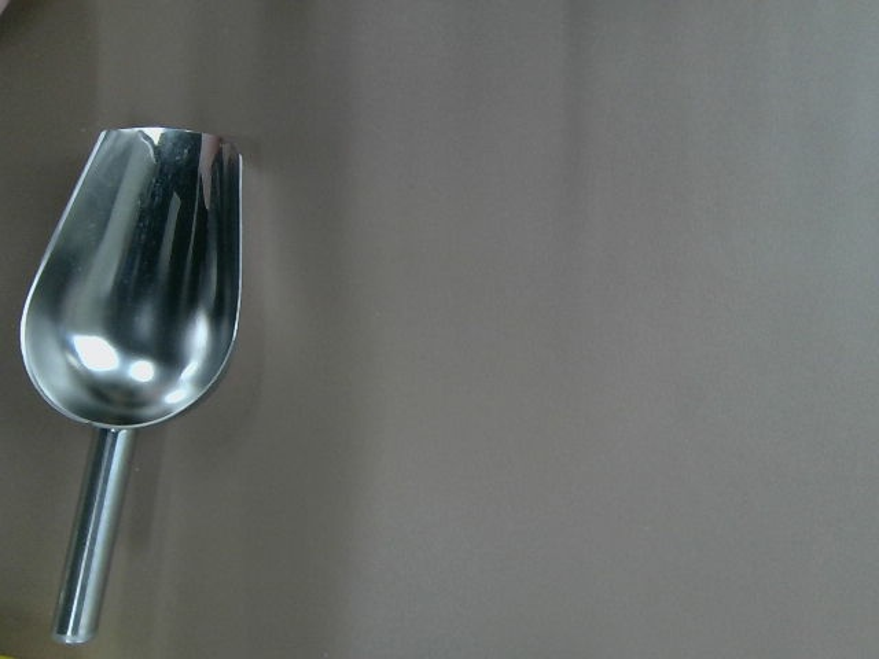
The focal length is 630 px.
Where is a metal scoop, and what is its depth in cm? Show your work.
Position in the image: (129, 321)
Opposite edges: (21, 341), (186, 408)
Apparent size = sqrt((186 - 21)^2 + (408 - 341)^2) = 178 px
True size ≈ 7.8 cm
Depth = focal length * true size / apparent size = 630 * 7.8 / 178 = 27.6 cm
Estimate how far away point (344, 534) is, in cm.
32.4
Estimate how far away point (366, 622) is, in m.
0.325
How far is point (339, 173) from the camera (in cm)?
31.6
